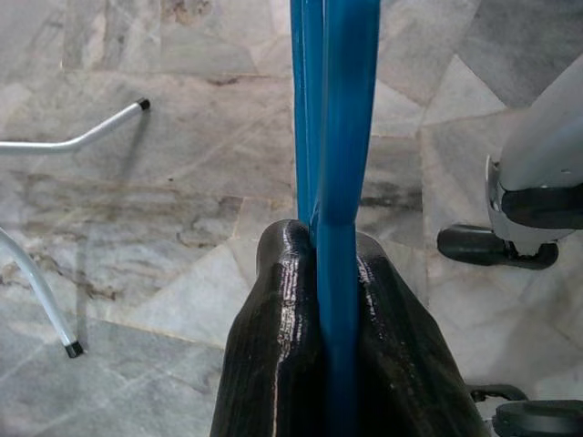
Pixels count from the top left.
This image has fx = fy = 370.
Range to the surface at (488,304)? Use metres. 0.658
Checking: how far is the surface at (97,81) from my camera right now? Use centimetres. 100.6
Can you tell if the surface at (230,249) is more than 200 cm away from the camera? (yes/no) No.
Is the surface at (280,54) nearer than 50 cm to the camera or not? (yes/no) No.
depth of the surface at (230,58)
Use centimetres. 94.0
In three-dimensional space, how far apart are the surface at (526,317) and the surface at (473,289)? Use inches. 3.7
